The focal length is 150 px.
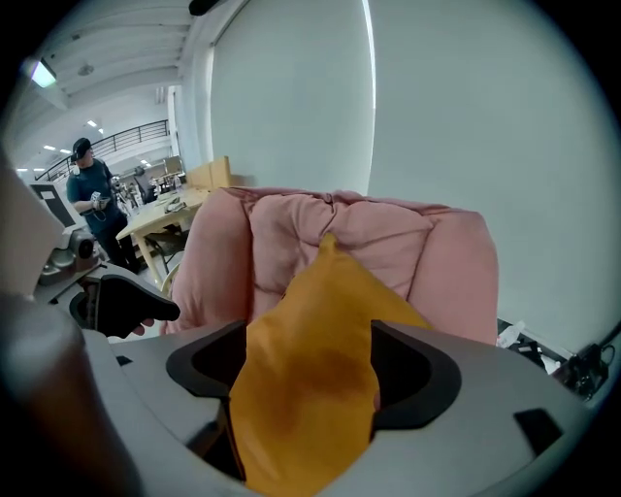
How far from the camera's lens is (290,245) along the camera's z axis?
0.29 meters

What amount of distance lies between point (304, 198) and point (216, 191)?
22.4 cm

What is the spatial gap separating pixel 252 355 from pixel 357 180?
2.153 ft

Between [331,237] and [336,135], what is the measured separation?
0.54 metres

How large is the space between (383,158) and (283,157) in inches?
21.97

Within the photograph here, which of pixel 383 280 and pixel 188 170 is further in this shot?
pixel 188 170

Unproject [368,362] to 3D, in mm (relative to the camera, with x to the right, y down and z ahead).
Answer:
(60, 121, 123)

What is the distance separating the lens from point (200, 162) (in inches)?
49.38

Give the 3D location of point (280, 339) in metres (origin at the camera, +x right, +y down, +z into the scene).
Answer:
(-0.036, 0.115, 0.162)

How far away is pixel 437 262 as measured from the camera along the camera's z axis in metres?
0.22

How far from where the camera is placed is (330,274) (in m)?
0.19

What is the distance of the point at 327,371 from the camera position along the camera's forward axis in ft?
0.41

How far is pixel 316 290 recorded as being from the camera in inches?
7.18

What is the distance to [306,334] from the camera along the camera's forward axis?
0.501ft

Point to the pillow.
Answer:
(310,387)

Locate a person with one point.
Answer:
(92, 194)

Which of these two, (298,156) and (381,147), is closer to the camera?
(381,147)

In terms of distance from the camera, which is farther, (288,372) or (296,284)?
(296,284)

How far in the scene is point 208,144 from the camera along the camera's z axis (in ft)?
3.93
